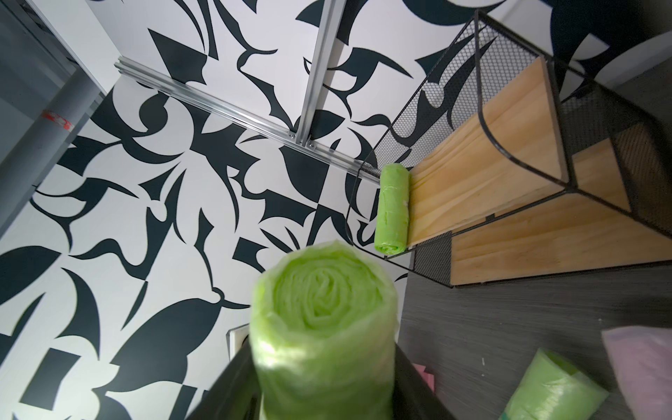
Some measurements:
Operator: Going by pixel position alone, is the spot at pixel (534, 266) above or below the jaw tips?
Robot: The spot at pixel (534, 266) appears above the jaw tips in the picture.
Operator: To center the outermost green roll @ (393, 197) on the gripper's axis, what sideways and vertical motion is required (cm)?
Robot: It's 11.2 centimeters right and 6.6 centimeters down.
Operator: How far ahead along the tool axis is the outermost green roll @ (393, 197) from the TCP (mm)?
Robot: 296 millimeters ahead.
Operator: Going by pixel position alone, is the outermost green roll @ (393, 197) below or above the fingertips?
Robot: In the photo, the outermost green roll @ (393, 197) is above the fingertips.
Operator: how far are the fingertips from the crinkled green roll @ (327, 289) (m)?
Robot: 0.033 meters, roughly.
